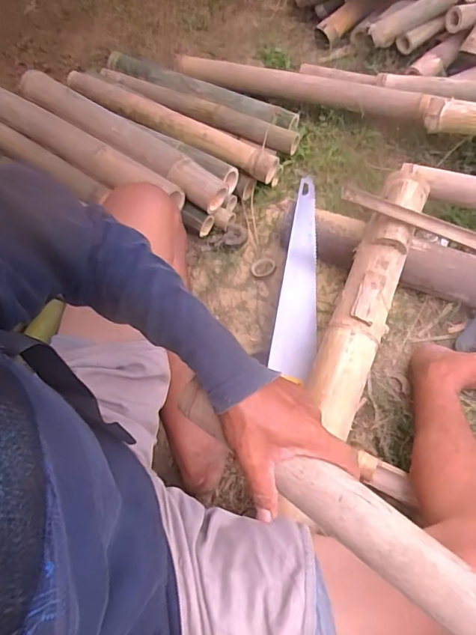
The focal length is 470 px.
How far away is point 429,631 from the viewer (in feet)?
1.556

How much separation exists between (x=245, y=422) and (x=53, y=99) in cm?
106.8

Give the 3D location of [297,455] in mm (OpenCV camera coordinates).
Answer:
(53, 123, 418)

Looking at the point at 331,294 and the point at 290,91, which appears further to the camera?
the point at 290,91

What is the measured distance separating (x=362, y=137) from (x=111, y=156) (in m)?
0.667

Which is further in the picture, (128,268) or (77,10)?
(77,10)

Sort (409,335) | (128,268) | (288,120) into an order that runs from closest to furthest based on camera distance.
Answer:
(128,268), (409,335), (288,120)

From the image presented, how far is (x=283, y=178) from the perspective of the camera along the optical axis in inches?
47.00

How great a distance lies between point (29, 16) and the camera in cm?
169.9

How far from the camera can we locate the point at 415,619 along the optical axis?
0.482 m

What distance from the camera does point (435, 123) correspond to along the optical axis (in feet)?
3.518

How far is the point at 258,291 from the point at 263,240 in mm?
145

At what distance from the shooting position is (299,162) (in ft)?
3.955

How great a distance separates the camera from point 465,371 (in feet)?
2.676

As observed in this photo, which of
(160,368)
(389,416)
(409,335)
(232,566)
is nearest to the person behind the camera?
(232,566)

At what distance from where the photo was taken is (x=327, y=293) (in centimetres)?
103.1

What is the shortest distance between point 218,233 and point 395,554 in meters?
0.850

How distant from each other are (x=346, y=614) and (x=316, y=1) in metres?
1.697

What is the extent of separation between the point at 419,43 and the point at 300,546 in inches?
55.25

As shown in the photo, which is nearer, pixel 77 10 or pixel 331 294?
pixel 331 294

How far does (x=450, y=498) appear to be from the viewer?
592 millimetres

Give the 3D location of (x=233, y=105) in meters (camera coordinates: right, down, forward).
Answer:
(-0.013, -0.569, 1.262)

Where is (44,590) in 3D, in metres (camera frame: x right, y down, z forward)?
(-0.095, 0.134, 0.231)
